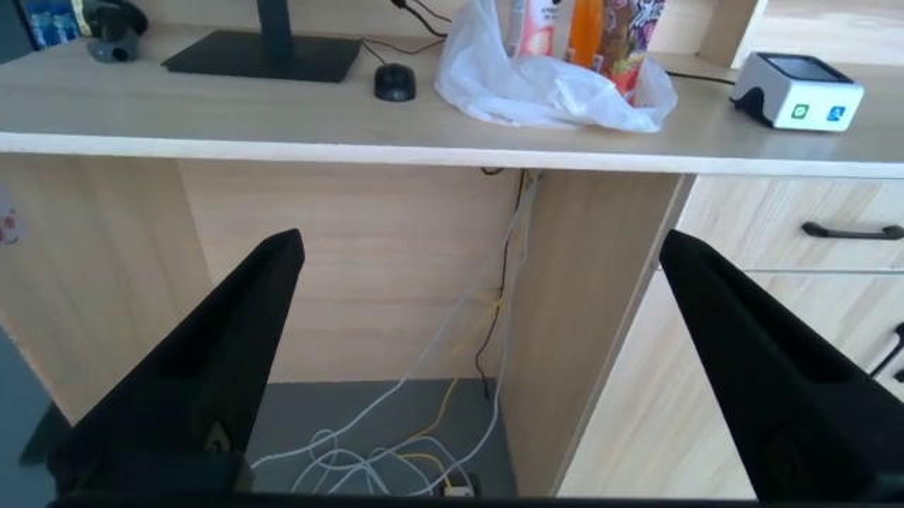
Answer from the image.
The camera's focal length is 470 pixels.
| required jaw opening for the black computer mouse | 2 inches |
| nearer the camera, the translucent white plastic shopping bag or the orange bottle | The translucent white plastic shopping bag |
